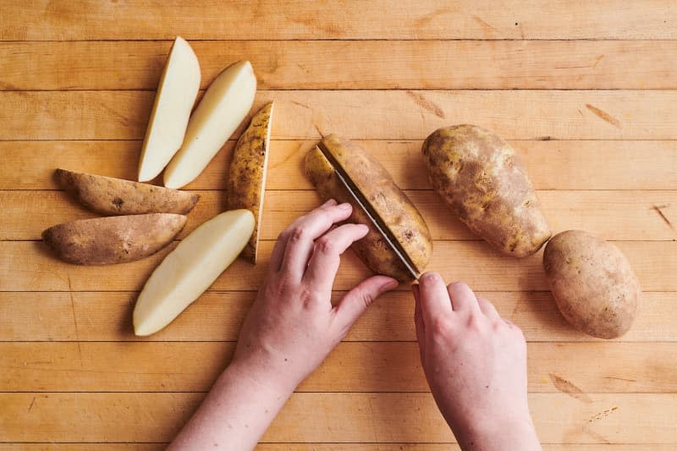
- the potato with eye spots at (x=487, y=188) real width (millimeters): 71
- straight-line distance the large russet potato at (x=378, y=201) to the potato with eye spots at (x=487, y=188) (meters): 0.091
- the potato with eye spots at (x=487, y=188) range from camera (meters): 0.644
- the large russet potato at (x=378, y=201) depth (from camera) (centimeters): 65.0
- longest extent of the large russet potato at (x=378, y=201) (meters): 0.140
